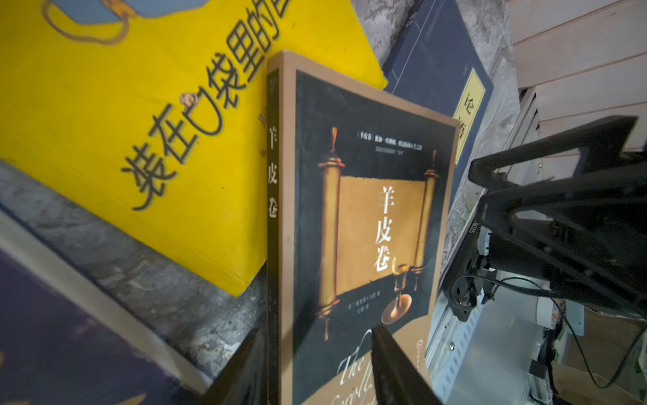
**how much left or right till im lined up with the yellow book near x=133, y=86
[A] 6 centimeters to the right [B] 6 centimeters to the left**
B

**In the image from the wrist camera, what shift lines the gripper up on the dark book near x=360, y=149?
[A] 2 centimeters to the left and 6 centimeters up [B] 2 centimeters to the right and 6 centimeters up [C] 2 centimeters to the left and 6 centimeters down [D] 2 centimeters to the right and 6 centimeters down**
B

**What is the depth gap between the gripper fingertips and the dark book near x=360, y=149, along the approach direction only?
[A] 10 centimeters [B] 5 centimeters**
B

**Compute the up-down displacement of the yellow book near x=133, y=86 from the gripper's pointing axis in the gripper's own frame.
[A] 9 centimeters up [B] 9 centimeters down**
A

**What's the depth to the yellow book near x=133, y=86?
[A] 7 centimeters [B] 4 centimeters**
A

